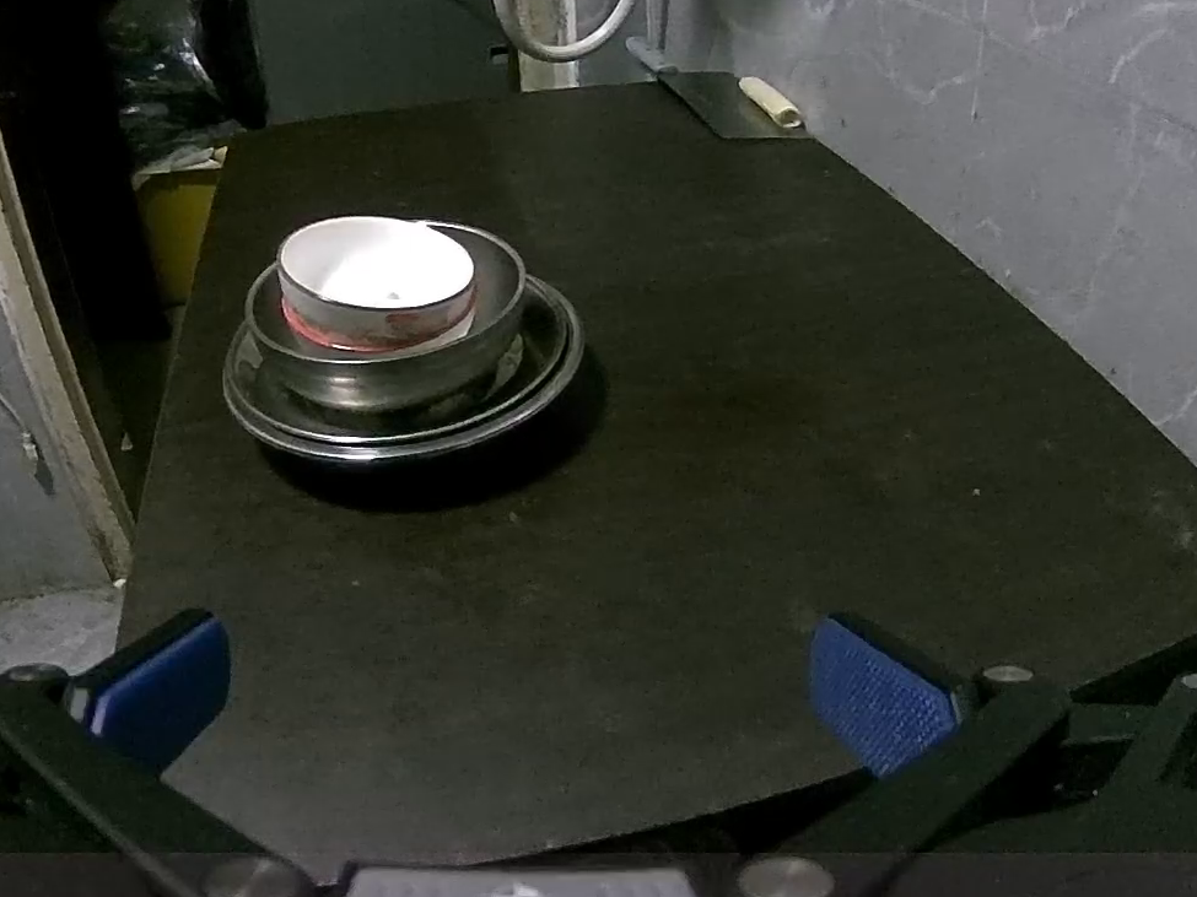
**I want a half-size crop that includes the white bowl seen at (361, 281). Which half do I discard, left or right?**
right

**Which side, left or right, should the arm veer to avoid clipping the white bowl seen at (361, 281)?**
right

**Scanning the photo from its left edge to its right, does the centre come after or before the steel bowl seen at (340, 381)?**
after

